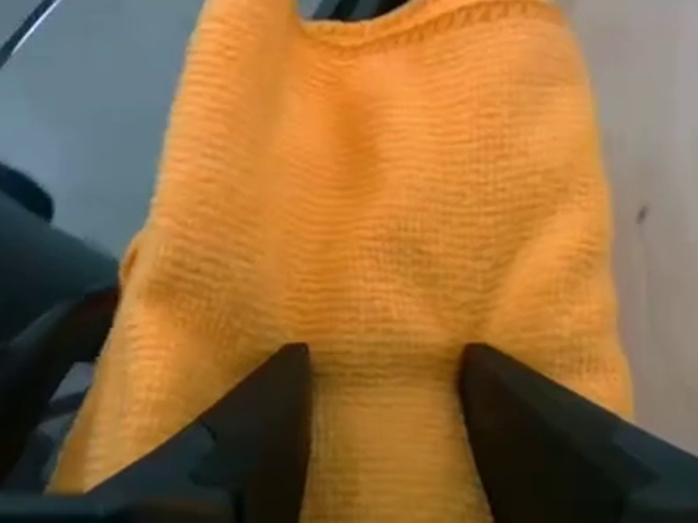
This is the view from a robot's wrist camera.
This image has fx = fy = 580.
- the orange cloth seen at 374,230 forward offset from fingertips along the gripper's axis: 0.5 centimeters
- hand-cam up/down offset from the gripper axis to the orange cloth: Up by 2.7 centimeters
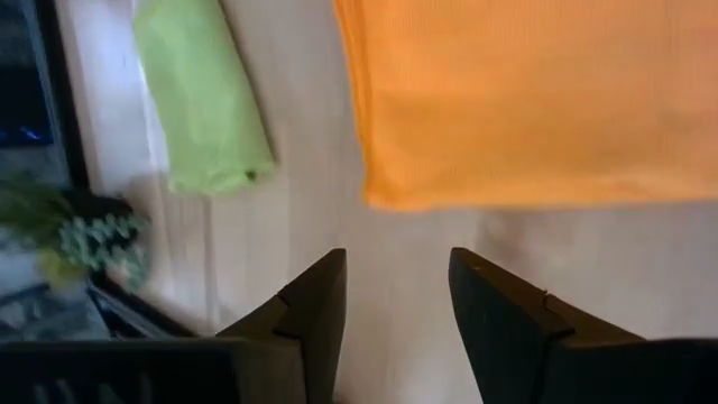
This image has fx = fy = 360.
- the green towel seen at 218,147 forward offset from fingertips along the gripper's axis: 17.5 centimeters
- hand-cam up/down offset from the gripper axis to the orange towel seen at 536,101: Up by 4.3 centimeters
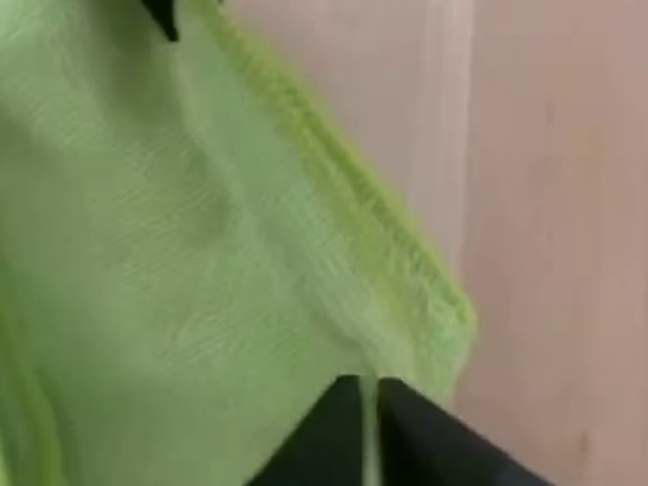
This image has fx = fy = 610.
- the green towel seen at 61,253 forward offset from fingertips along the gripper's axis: 4.1 centimeters
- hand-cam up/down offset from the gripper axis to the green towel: Up by 1.9 centimeters
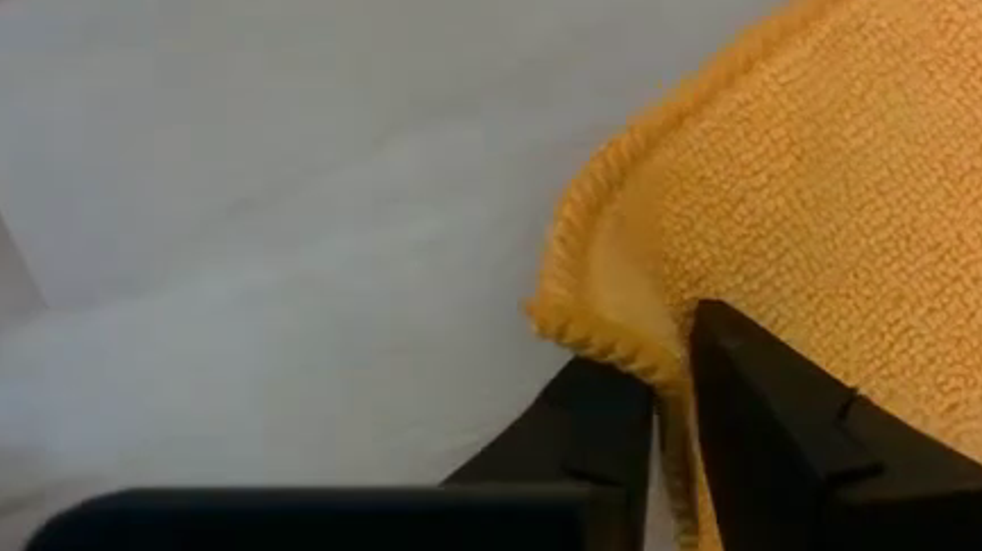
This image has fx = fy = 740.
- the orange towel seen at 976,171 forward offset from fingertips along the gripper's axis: 0.9 centimeters
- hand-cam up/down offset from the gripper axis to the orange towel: Up by 2.4 centimeters
